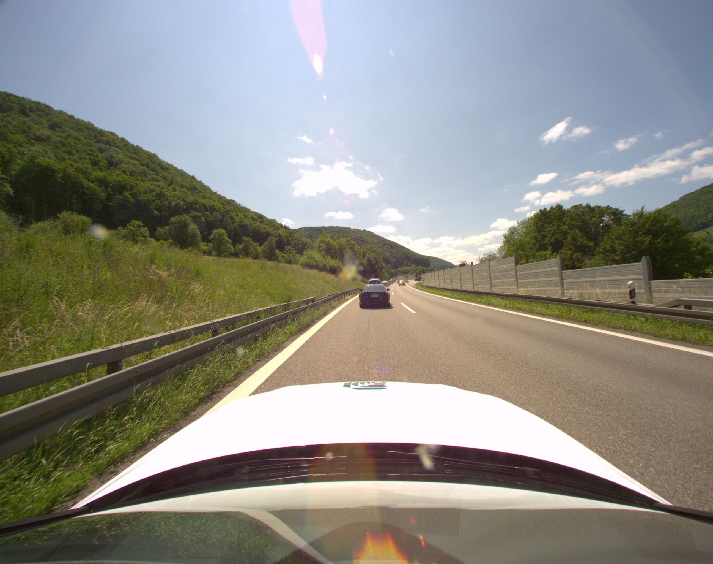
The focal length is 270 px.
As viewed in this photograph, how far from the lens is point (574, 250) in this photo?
135 feet

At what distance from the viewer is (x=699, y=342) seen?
228 inches

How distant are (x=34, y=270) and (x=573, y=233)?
2142 inches

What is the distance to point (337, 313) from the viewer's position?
13.1 m

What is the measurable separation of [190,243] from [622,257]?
314ft

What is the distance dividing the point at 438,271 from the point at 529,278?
25884 mm

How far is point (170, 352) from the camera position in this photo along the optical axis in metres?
4.21

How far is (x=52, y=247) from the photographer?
771 centimetres

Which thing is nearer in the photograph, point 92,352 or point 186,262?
point 92,352

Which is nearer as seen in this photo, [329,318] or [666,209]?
[329,318]

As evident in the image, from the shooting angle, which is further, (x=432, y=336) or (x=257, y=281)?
(x=257, y=281)

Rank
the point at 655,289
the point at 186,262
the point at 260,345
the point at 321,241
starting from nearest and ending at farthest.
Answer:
the point at 260,345
the point at 655,289
the point at 186,262
the point at 321,241

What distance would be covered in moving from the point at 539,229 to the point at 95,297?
6516 cm

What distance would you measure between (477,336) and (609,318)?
4490 millimetres

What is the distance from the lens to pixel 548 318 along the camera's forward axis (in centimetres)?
1004

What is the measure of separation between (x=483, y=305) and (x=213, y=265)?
56.0 feet

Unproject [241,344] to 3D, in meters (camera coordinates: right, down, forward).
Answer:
(-2.39, 1.25, 5.31)

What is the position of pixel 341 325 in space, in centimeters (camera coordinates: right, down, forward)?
(-72, 157, 947)

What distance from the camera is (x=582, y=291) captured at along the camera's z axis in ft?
34.6

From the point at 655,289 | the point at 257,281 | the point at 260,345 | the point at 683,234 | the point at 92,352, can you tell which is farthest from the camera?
the point at 683,234

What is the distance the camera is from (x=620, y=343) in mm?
6120

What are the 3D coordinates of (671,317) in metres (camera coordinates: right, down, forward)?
(7.75, 0.92, 6.67)

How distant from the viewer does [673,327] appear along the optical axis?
6421 mm
